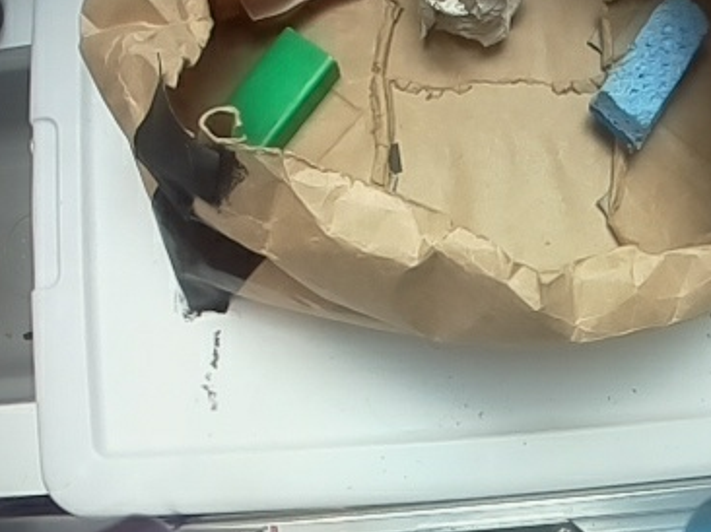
What's the straight distance from the blue sponge located at 651,70 over to the spot at 647,457? Give it in cm. Digits only. Answer: 17
I want to know how far the paper basin located at 471,272 is from the camera. Give it in cm. Digits only. Answer: 18
So how far away from us is the blue sponge located at 651,70 in this picture? Give it in cm. Digits only. Answer: 27
Taking depth into account, what's the distance between the spot at 257,43 and the paper basin located at 471,272? Give it in cm. Digits only. Answer: 19
Estimate how far the spot at 148,412 lies from the spot at 352,63 in the physical scene. Give it in cm. Digits only. Answer: 19
